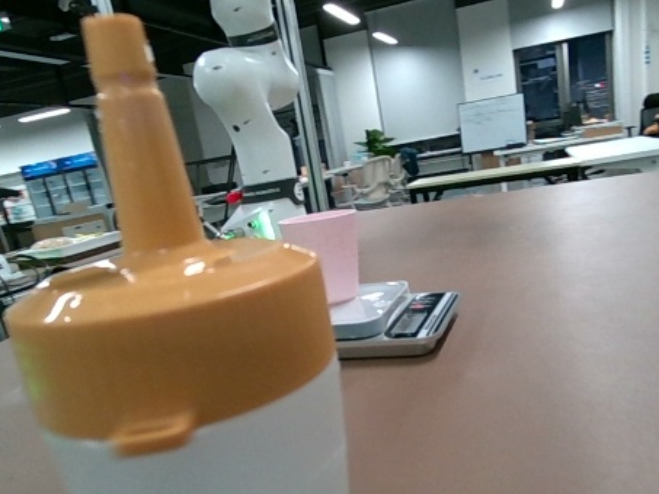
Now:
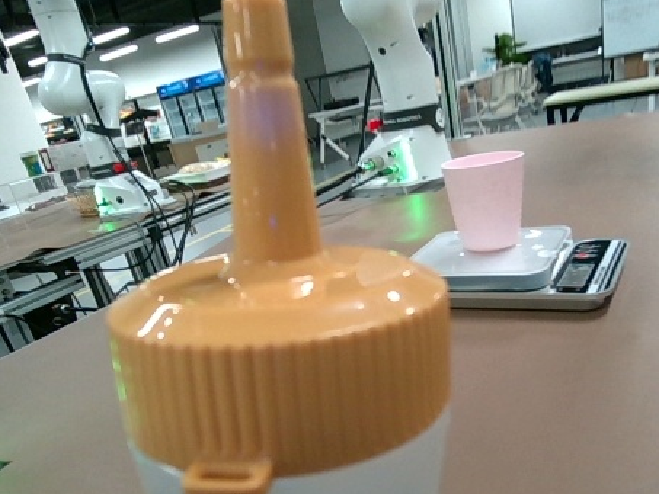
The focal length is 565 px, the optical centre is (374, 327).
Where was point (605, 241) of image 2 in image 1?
[440, 294]
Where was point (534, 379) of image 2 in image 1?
[361, 419]
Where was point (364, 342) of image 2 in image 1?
moved
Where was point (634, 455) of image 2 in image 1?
[445, 479]
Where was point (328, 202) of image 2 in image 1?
hidden
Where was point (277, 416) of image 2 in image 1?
moved
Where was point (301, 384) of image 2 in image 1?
moved
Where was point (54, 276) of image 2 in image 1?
out of view
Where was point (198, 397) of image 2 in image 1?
moved
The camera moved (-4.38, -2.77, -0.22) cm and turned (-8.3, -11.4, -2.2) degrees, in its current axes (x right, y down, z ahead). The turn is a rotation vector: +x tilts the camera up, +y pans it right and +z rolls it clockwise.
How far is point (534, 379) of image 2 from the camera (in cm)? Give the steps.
Same point in image 1: (361, 419)
Lens distortion: small
Corrected for the turn = (361, 419) rotated by (8.3, 11.4, 2.2) degrees = (472, 338)
Parallax in x = 472 − 534 = -62 px
Pixels from centre = 472 − 374 = 98 px
Depth = (focal length × move right − pixels from centre × move ahead) ÷ parallax = (565 × (-4.38) − 98 × (-0.22)) ÷ (-62) = (-2474.7 − (-21.56)) ÷ (-62) = -2453.14 ÷ (-62) = 39.6 cm
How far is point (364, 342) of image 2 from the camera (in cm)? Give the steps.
Same point in image 1: it moved, so can't triangulate
Depth ≈ 7.4 cm
